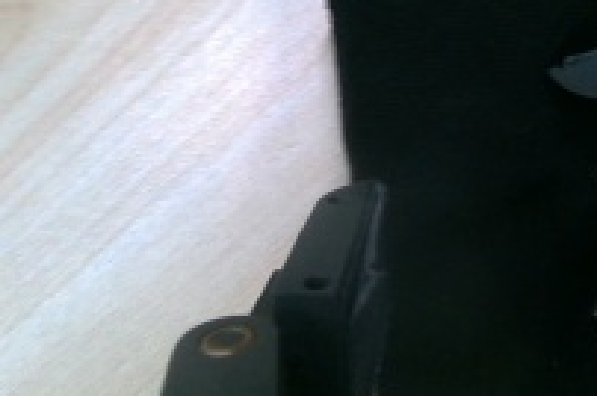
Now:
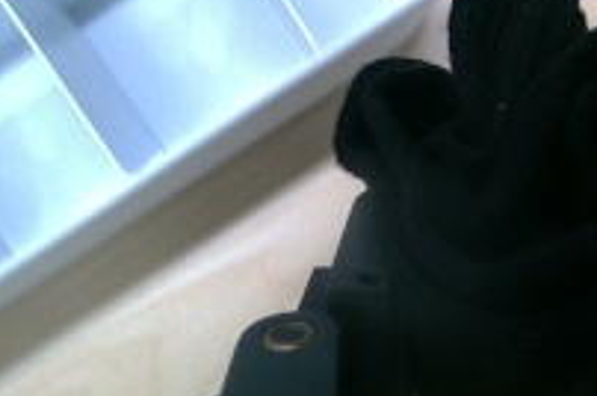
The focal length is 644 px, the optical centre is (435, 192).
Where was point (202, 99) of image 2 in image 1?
out of view
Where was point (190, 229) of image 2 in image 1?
out of view
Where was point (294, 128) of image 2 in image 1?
out of view
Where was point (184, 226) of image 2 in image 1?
out of view
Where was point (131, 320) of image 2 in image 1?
out of view
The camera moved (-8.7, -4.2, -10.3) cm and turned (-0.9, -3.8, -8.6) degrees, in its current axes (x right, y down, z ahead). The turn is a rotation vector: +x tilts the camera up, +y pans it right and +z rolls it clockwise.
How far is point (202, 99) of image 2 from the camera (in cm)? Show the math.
Same point in image 1: out of view, so can't triangulate
Depth: about 22.7 cm
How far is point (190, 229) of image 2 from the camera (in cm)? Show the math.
Same point in image 1: out of view, so can't triangulate
Depth: about 22.6 cm
